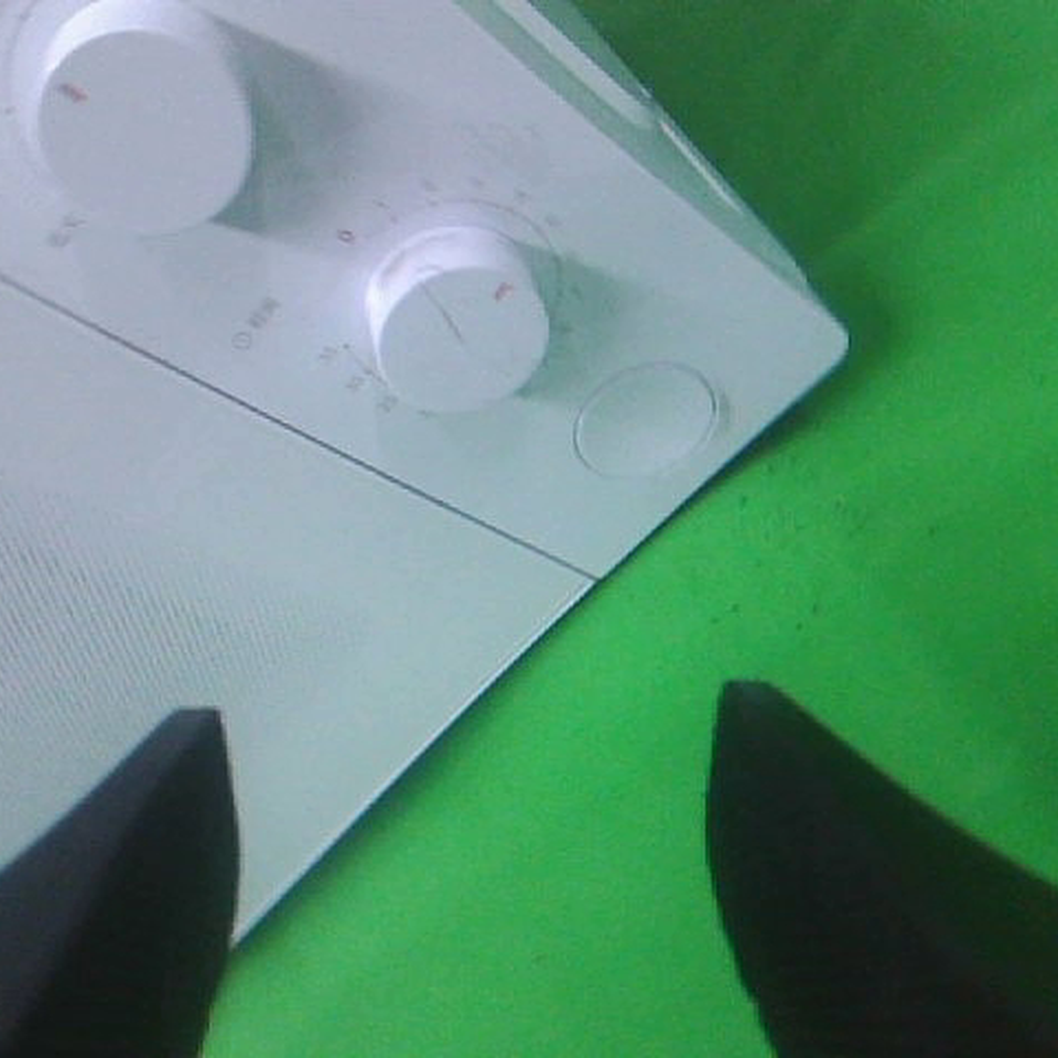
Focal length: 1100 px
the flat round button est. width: 0.03 m.
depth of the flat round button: 0.26 m.
